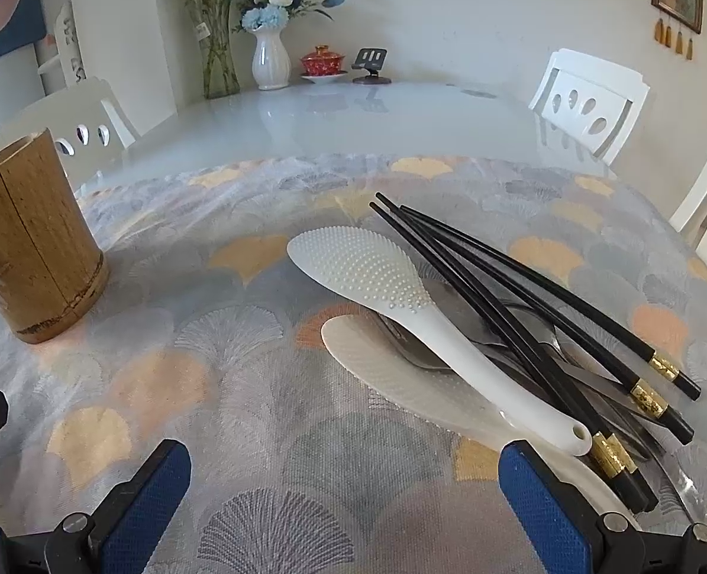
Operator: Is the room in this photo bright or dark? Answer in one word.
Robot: Bright
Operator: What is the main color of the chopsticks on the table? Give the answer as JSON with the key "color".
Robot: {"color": "black"}
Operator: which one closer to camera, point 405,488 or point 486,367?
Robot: Point 405,488.
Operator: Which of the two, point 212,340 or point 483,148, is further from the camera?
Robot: Point 483,148.
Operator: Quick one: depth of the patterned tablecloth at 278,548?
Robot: Roughly 0.096 m.
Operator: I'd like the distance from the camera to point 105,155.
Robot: Roughly 0.549 m.
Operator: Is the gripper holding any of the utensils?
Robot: No, it's empty.
